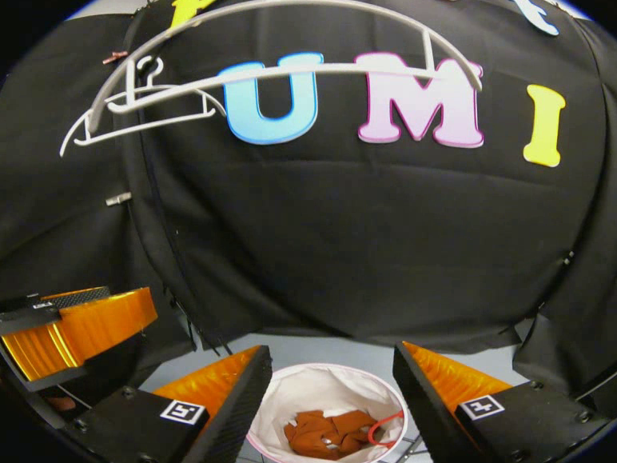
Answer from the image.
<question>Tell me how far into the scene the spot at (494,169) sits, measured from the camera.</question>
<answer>57.1 cm</answer>
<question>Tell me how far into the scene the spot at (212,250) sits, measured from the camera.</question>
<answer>94.9 cm</answer>
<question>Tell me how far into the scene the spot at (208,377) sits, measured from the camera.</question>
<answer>10.0 cm</answer>
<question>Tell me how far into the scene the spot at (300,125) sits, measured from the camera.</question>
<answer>64.1 cm</answer>
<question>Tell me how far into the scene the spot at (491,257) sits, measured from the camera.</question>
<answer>70.6 cm</answer>
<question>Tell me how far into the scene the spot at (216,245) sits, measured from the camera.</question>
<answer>94.0 cm</answer>
